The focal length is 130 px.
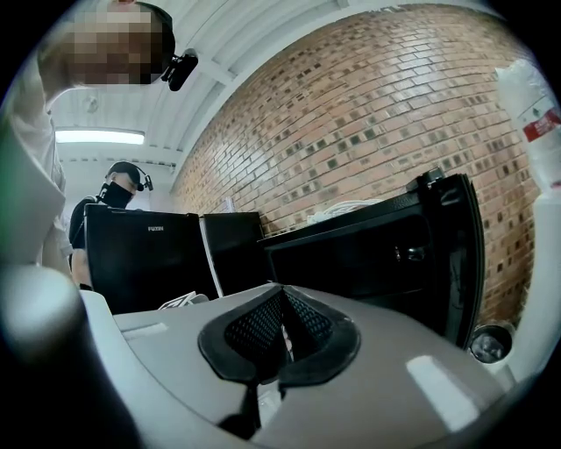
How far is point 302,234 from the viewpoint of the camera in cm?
25.3

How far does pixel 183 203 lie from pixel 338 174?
6.725 feet

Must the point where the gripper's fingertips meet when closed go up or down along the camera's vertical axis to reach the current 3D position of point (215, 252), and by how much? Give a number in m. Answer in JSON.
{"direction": "down", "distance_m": 0.083}

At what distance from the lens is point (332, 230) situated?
0.22m

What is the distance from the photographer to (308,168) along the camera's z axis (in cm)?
63.0

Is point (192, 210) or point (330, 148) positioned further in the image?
point (192, 210)

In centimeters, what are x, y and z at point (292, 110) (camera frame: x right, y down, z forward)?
(6.3, -65.0, 64.4)

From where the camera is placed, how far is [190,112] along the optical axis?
1.31 metres

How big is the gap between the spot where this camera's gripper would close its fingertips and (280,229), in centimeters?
65.0

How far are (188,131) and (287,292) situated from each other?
99.37 inches

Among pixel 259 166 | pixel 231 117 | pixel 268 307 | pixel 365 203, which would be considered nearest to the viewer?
pixel 268 307

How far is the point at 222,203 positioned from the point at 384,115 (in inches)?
47.99

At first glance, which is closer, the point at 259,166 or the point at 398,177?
the point at 398,177

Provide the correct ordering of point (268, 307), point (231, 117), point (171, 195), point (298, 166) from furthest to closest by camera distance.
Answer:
point (171, 195) → point (231, 117) → point (298, 166) → point (268, 307)

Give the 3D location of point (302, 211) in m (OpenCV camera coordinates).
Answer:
(0.109, -0.049, 0.669)

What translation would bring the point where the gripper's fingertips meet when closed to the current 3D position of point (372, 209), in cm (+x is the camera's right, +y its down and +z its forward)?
(14.3, -7.1, 7.0)

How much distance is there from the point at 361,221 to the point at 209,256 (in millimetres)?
570

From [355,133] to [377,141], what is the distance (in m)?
0.10

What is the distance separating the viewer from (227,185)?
1.01 metres

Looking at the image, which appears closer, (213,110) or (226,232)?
(226,232)

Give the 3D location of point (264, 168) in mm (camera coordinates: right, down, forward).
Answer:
(-108, -328, 788)

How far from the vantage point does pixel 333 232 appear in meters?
0.22

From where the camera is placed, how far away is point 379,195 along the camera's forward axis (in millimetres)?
470

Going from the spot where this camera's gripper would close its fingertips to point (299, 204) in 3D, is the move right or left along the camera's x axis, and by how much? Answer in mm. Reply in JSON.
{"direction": "right", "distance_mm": 99}

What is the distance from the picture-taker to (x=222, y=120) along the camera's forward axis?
1.03 meters

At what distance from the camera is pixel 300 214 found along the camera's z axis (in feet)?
2.23

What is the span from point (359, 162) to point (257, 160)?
1.998 ft
